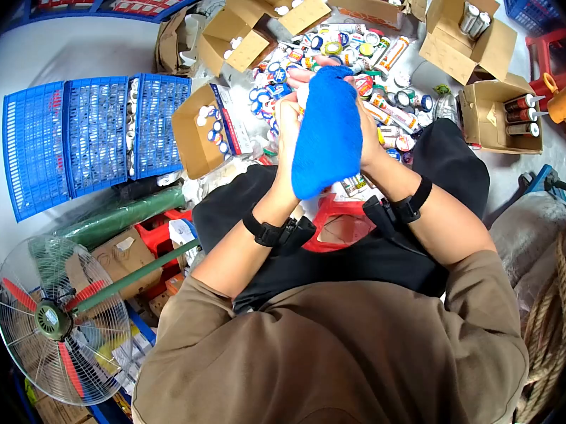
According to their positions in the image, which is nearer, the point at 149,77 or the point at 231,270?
the point at 231,270

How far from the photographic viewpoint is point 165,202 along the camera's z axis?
1.400m

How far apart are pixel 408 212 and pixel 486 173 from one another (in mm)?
219

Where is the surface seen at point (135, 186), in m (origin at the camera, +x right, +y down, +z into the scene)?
(-0.986, -0.167, 1.203)

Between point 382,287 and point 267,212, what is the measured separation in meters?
0.198

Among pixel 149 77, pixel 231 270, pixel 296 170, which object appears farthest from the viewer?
pixel 149 77

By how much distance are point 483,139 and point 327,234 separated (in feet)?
2.956

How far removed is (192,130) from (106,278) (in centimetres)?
99.8

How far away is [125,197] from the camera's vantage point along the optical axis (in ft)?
3.797

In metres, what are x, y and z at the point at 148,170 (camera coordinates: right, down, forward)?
(-0.866, -0.262, 1.197)

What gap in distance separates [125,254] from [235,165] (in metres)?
0.853

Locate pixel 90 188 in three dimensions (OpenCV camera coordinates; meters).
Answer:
(-1.120, -0.129, 0.888)

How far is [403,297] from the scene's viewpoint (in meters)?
0.235

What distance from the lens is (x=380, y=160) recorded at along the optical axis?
0.250 meters

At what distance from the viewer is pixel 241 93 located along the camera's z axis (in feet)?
3.569

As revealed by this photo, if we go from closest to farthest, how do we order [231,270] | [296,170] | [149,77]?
[296,170]
[231,270]
[149,77]

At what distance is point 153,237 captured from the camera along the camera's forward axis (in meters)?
1.268

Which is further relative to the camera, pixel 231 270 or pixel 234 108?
pixel 234 108

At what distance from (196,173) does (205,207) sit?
2.127 ft

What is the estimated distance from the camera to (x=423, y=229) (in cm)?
26.7

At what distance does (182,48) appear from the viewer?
41.80 inches

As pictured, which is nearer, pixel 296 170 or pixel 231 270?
pixel 296 170

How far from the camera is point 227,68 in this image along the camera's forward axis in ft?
3.540
